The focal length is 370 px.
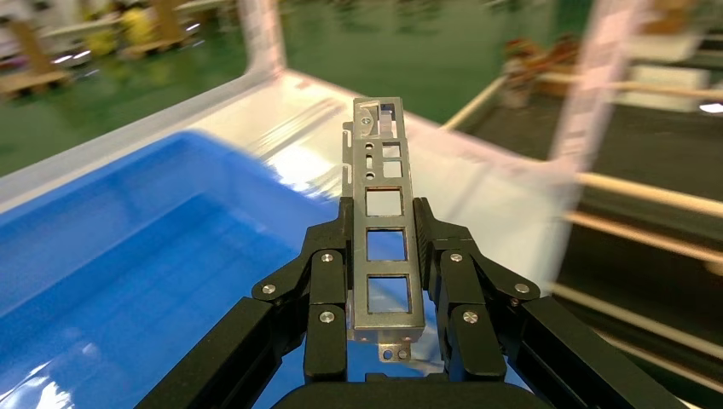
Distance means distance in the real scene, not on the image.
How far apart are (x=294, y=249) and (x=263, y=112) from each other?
279 millimetres

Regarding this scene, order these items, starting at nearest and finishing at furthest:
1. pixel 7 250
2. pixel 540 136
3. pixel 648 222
pixel 7 250 < pixel 648 222 < pixel 540 136

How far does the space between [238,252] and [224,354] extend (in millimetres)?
253

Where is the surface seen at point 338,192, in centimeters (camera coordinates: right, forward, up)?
(-2.8, 42.0, 1.9)

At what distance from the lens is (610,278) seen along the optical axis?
1.130 metres

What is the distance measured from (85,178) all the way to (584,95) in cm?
46.9

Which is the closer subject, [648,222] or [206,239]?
[206,239]

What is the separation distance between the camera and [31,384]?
0.777 feet

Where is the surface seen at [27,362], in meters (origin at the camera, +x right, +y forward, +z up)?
(-0.224, 0.246, -0.103)

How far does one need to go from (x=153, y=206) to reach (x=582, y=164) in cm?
44.6

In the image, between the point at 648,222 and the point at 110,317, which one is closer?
the point at 110,317

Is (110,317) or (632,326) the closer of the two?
(110,317)

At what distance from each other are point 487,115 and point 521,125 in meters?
0.131

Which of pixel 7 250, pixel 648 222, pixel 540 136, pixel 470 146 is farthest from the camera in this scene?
pixel 540 136

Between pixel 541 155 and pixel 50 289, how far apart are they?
3.630ft

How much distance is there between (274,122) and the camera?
51.7 cm

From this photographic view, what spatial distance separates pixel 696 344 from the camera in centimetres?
96.0

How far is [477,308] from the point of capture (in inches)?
3.90

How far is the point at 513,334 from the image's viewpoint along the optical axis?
107 millimetres

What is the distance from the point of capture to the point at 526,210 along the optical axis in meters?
0.418

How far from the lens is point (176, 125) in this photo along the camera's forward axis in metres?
0.486

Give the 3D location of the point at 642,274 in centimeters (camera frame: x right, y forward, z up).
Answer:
(87.0, 114.2, -20.5)

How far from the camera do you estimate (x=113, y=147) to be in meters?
0.434
